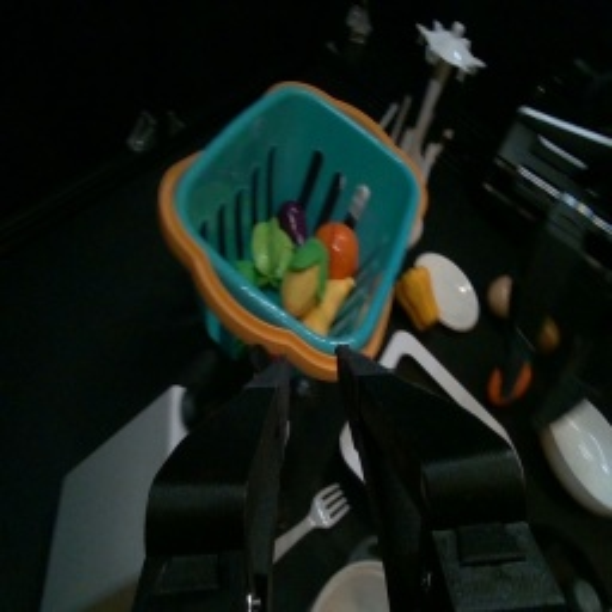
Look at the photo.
[INFO] camera-to-surface at (x=491, y=338) distance: 57 centimeters.
[INFO] teal basket pixel: (x=300, y=228)
[INFO] less depth (the surface at (x=25, y=374) vs the surface at (x=319, y=175)): The surface at (x=25, y=374).
